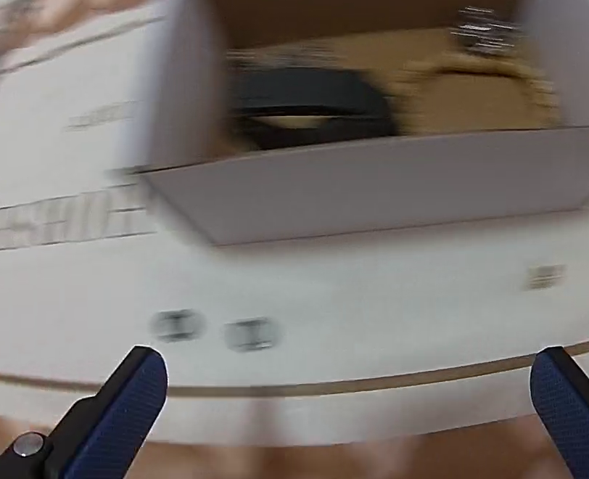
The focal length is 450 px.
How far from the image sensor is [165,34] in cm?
15.7

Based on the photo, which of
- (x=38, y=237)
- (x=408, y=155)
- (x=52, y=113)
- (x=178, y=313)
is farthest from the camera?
(x=52, y=113)

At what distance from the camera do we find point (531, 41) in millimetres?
197

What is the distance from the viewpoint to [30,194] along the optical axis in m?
0.235

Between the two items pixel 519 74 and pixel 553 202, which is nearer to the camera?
pixel 553 202

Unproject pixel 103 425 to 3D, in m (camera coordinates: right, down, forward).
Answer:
(-0.040, 0.038, 0.080)

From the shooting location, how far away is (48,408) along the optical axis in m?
0.189

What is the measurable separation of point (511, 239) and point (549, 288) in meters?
0.027

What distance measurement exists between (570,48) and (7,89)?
0.370 meters

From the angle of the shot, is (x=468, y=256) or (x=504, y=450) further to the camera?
(x=468, y=256)

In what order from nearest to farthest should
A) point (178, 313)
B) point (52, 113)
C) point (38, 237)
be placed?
point (178, 313) → point (38, 237) → point (52, 113)

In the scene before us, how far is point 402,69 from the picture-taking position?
21.2 cm

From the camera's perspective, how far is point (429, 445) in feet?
0.506

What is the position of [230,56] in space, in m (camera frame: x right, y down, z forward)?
(-0.038, -0.102, 0.234)

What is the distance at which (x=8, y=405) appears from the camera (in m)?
0.194

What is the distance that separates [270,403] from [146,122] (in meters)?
0.117

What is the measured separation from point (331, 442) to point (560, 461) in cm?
9.4

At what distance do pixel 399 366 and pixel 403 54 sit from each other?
0.156 meters

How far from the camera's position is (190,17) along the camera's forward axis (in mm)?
179

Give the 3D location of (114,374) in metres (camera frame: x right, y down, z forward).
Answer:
(-0.043, 0.032, 0.097)

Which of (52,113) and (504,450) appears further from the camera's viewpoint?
(52,113)

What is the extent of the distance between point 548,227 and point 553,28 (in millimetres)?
97

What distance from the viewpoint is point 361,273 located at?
0.597 feet
